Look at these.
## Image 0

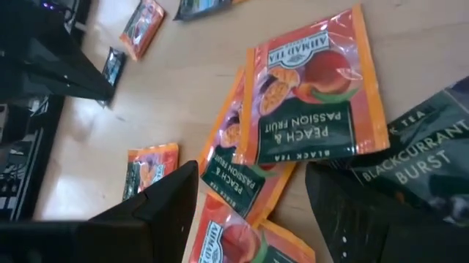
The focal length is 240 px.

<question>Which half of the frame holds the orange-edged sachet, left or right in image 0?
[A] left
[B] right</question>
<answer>[B] right</answer>
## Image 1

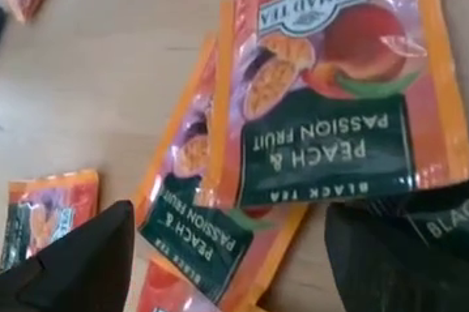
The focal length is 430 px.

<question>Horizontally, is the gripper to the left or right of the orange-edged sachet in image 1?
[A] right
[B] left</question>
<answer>[B] left</answer>
